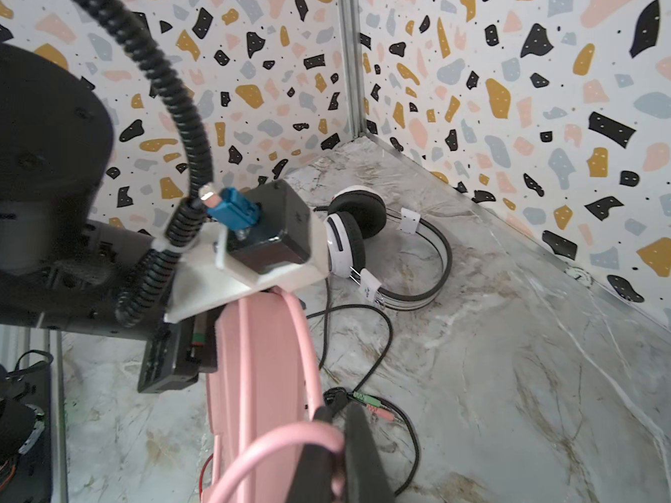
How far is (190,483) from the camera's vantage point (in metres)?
0.410

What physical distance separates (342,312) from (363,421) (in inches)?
17.21

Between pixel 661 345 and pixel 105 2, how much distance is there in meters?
0.618

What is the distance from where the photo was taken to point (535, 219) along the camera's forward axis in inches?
22.28

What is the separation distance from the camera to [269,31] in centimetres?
64.2

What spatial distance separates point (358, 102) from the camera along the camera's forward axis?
81.5cm

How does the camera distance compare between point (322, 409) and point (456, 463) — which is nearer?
point (322, 409)

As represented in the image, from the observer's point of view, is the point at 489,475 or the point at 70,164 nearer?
the point at 70,164

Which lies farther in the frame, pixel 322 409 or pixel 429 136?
pixel 429 136

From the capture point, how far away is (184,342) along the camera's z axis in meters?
0.182

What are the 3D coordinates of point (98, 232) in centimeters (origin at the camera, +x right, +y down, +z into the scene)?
(-12.4, -1.0, 17.7)

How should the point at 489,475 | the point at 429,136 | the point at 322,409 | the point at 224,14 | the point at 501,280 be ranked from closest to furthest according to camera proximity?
the point at 322,409
the point at 489,475
the point at 501,280
the point at 224,14
the point at 429,136

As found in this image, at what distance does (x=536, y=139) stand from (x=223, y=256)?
52.1cm

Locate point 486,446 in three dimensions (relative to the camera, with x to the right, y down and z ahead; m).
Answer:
(0.172, 0.206, 0.392)

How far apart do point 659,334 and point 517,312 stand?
0.172 metres

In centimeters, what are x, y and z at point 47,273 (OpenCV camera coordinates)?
(-12.2, 0.8, 14.4)

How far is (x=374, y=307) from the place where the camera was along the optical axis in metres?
0.518

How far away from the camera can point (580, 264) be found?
20.98 inches

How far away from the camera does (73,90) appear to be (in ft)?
0.405

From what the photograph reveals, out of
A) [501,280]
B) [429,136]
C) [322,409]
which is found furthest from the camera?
[429,136]

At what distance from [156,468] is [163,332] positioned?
0.329 metres

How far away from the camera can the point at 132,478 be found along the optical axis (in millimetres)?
421

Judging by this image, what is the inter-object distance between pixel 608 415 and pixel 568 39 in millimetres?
422
